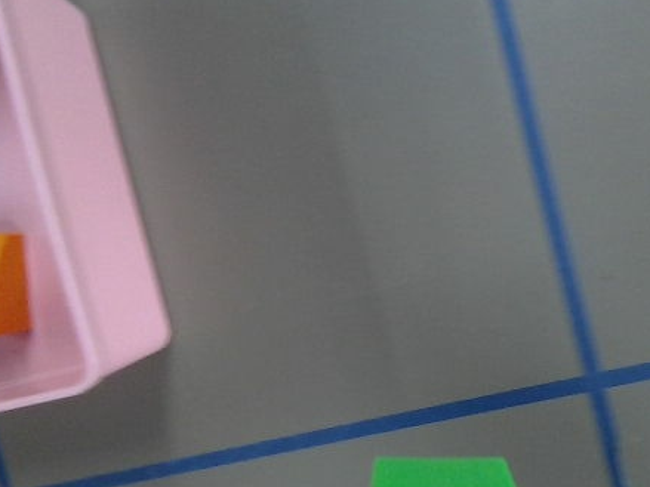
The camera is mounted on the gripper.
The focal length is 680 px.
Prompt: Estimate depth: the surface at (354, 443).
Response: 41.3 centimetres.

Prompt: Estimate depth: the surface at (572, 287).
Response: 38.3 centimetres.

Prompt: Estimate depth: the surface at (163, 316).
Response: 44.5 centimetres.

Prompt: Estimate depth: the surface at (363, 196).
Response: 41.4 centimetres.

